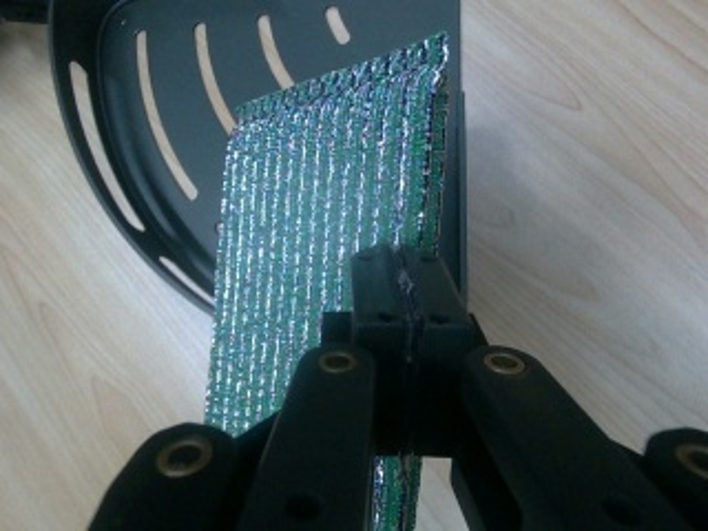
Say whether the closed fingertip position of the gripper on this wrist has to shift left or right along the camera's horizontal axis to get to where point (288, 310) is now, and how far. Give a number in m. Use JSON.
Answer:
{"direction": "left", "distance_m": 0.028}

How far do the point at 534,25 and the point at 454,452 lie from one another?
237 mm

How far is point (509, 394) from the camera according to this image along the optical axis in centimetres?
6.6

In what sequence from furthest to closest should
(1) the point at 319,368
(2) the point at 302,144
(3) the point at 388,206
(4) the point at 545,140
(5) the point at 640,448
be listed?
(4) the point at 545,140
(5) the point at 640,448
(2) the point at 302,144
(3) the point at 388,206
(1) the point at 319,368

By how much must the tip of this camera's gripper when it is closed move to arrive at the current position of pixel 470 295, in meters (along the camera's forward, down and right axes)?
(0.122, 0.008, 0.050)

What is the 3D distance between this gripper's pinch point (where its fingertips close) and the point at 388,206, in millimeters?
28

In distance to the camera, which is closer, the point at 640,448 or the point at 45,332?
the point at 640,448

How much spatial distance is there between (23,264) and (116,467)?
137 mm

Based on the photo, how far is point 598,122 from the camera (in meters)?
0.233

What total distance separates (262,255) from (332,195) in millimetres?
37

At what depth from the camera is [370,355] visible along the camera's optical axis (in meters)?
0.076

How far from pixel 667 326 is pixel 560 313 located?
0.146 ft

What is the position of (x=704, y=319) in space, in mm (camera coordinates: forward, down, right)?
(213, 24, 154)

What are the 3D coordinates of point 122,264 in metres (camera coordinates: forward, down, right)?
(0.276, -0.001, -0.134)

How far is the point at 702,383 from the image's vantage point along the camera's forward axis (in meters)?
0.210

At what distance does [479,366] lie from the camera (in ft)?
0.237

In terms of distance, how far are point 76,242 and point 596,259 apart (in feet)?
0.938

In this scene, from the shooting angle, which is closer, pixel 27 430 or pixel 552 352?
pixel 552 352

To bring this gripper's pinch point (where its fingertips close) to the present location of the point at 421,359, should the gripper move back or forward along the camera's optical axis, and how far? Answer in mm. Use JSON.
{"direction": "back", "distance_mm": 34}

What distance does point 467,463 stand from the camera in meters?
0.073

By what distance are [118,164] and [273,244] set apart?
16.8 centimetres

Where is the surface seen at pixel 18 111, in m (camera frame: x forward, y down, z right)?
(0.306, -0.100, -0.218)

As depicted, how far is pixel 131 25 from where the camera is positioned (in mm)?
294

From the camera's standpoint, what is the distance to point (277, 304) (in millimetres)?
163

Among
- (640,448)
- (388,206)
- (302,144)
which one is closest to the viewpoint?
(388,206)

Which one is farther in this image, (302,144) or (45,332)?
(45,332)

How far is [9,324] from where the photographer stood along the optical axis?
0.942ft
